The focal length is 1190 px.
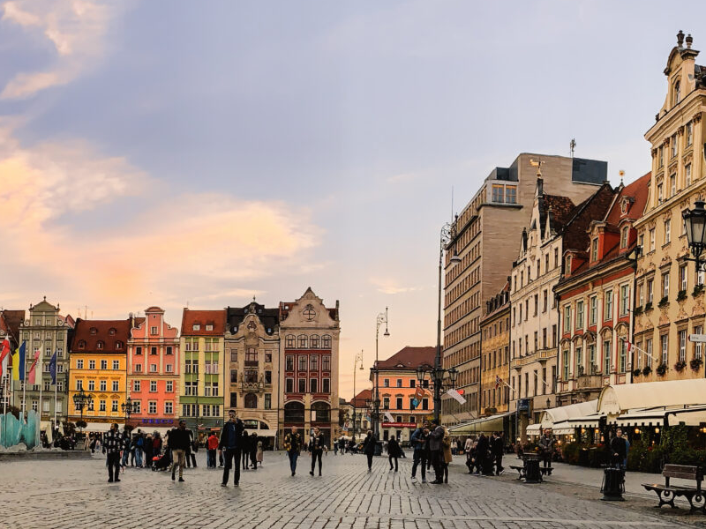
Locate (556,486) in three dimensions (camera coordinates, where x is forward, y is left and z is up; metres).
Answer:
(31.58, -5.22, -5.79)

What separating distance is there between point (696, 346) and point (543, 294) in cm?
2796

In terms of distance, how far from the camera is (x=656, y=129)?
61.0m

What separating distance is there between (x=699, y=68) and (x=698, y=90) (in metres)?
2.24

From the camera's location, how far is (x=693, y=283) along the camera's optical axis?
5428cm

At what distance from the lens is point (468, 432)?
243 feet

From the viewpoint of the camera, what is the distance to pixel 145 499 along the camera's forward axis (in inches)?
875

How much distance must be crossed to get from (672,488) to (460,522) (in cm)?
523

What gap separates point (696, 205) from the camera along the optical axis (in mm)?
20541

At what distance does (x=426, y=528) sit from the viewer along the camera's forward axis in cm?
1686

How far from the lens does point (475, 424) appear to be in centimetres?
7055

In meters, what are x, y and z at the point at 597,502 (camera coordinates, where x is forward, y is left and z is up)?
(23.84, -4.72, -4.69)

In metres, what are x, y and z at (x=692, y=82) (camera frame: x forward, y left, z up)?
(57.08, -15.51, 8.40)

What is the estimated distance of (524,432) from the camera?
76354 millimetres

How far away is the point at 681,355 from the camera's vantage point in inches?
2133
